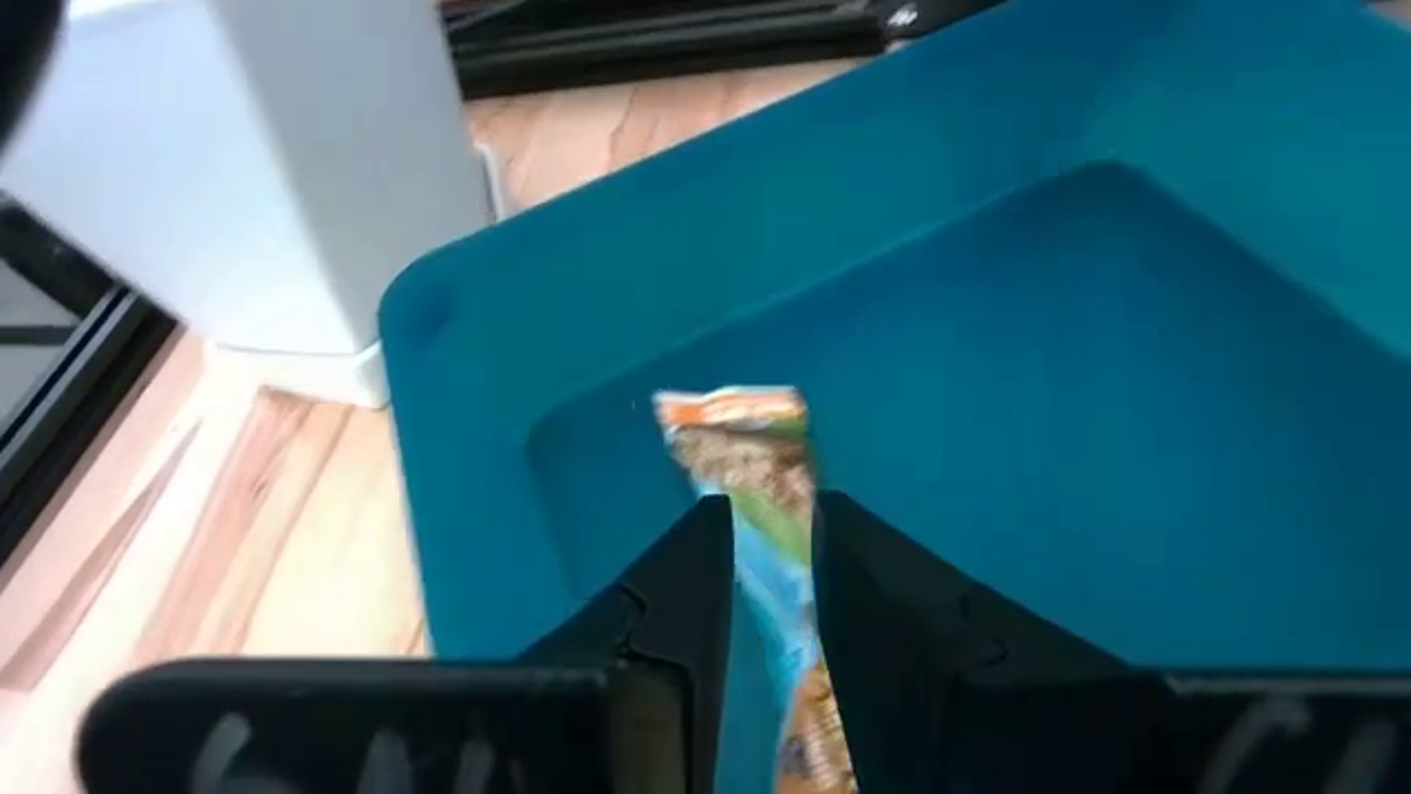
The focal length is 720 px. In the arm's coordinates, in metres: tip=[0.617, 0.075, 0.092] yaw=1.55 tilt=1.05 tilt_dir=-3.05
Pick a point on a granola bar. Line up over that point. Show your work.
Granola bar: at (752, 477)
Going straight down, the gripper lands at: (823, 697)
Error right in the image ≈ -0.012 m
Error up in the image ≈ 0.051 m
Image right, in the arm's axes = (cos(yaw), sin(yaw)) = (cos(1.55), sin(1.55)) = (0.021, 1.000)
Image up, in the arm's axes = (-sin(yaw), cos(yaw)) = (-1.000, 0.021)
Move = error right * image right + error up * image up = -0.012 * (0.021, 1.000) + 0.051 * (-1.000, 0.021) = (-0.051, -0.011) m
New position = tip + move = (0.617, 0.075) + (-0.051, -0.011) = (0.566, 0.064) m
Length of the move = sqrt((-0.051)^2 + (-0.011)^2) = 0.052 m
Lined up before moving (within 0.02 m)? 0.052 >= 0.02, so no
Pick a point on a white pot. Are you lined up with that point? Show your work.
White pot: at (309, 179)
Going straight down, the gripper lands at: (823, 697)
Error right in the image ≈ -0.117 m
Error up in the image ≈ 0.112 m
Image right, in the arm's axes = (cos(yaw), sin(yaw)) = (cos(1.55), sin(1.55)) = (0.021, 1.000)
Image up, in the arm's axes = (-sin(yaw), cos(yaw)) = (-1.000, 0.021)
Move = error right * image right + error up * image up = -0.117 * (0.021, 1.000) + 0.112 * (-1.000, 0.021) = (-0.114, -0.115) m
New position = tip + move = (0.617, 0.075) + (-0.114, -0.115) = (0.503, -0.040) m
Length of the move = sqrt((-0.114)^2 + (-0.115)^2) = 0.162 m
Lined up (within 0.02 m)? 0.162 >= 0.02, so no
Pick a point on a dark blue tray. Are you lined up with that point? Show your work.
Dark blue tray: at (1059, 331)
Going straight down, the gripper lands at: (823, 697)
Error right in the image ≈ 0.082 m
Error up in the image ≈ 0.098 m
Image right, in the arm's axes = (cos(yaw), sin(yaw)) = (cos(1.55), sin(1.55)) = (0.021, 1.000)
Image up, in the arm's axes = (-sin(yaw), cos(yaw)) = (-1.000, 0.021)
Move = error right * image right + error up * image up = 0.082 * (0.021, 1.000) + 0.098 * (-1.000, 0.021) = (-0.096, 0.084) m
New position = tip + move = (0.617, 0.075) + (-0.096, 0.084) = (0.521, 0.159) m
Length of the move = sqrt((-0.096)^2 + 0.084^2) = 0.128 m
Lined up (within 0.02 m)? 0.128 >= 0.02, so no
